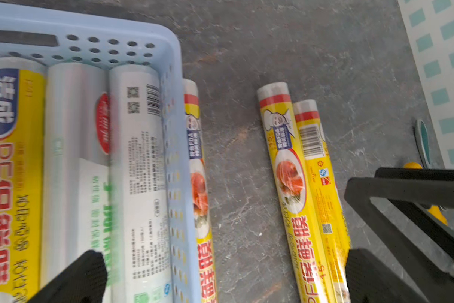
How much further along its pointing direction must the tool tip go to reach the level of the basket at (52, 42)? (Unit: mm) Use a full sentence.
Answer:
The along-axis distance from the fingertips to the basket at (52, 42) works out to 143 mm.
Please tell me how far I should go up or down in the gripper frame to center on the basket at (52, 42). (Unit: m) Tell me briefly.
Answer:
The gripper should go 0.052 m up.
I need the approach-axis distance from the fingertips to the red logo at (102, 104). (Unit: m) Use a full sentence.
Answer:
Moving straight along its axis, the tool tip reaches the level of the red logo at (102, 104) after 0.141 m.
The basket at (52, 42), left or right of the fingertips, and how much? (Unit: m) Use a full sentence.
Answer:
The TCP must translate sideways to align with the basket at (52, 42), by 0.134 m left.
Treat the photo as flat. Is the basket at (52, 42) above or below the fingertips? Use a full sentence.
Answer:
The basket at (52, 42) appears above the fingertips in the photo.
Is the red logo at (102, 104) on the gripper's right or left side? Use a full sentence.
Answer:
The lateral correction needed for the red logo at (102, 104) is to the left.
